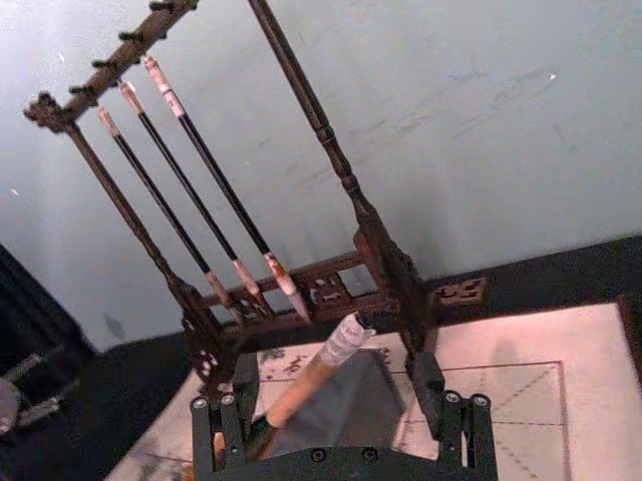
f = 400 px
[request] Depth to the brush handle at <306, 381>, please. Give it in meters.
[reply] 0.217 meters
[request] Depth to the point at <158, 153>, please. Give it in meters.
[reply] 0.529 meters
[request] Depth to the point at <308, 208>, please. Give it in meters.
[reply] 0.478 meters
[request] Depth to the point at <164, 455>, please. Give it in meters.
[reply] 0.416 meters
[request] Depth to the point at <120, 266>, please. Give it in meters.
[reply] 0.730 meters
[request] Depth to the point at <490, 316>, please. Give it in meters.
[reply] 0.341 meters
